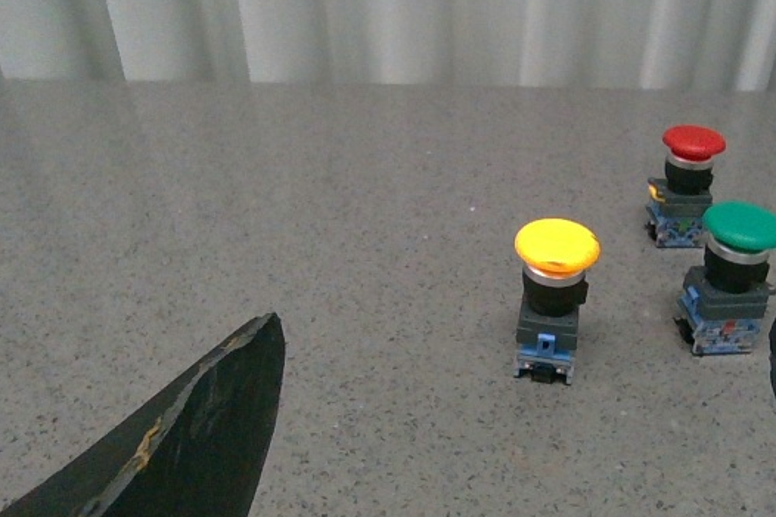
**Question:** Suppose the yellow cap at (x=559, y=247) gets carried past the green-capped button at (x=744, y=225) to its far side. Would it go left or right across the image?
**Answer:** right

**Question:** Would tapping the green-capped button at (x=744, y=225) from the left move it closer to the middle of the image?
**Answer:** no

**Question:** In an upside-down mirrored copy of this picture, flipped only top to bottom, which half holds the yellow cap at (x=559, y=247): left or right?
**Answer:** right

